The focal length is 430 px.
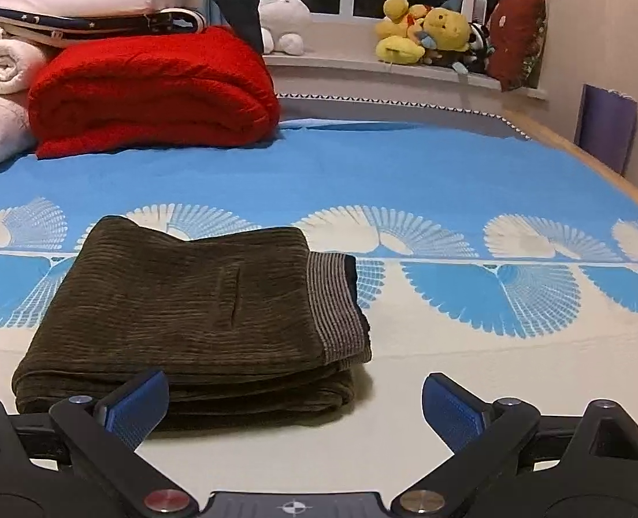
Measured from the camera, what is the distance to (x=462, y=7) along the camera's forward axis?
154.5 centimetres

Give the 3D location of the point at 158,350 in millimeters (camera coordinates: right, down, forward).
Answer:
(-121, 69, 307)

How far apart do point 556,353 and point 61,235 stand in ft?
2.218

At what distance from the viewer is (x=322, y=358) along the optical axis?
0.315 m

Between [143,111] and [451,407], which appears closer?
[451,407]

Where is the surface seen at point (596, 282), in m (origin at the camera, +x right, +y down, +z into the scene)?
(0.408, 0.031, 0.542)

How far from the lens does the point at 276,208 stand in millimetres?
669

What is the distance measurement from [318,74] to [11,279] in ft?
3.662

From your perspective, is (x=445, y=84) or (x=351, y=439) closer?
(x=351, y=439)

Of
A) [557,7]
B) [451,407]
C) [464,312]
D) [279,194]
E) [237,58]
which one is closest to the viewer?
[451,407]

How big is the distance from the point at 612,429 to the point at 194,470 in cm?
29.0

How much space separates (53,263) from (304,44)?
115.3cm

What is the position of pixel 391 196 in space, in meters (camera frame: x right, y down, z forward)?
(0.124, -0.107, 0.730)

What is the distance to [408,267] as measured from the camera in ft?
1.800

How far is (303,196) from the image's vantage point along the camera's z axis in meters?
0.714

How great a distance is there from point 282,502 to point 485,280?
52.3 cm

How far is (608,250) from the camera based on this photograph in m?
0.626

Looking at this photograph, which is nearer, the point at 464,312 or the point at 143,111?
the point at 464,312

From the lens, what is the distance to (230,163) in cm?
82.4

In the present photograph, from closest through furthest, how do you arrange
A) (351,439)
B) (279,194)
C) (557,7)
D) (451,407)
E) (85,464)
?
(85,464)
(451,407)
(351,439)
(279,194)
(557,7)

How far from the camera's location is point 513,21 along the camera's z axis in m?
1.221

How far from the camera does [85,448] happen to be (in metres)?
0.065

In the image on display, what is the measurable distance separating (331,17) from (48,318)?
2.056 meters
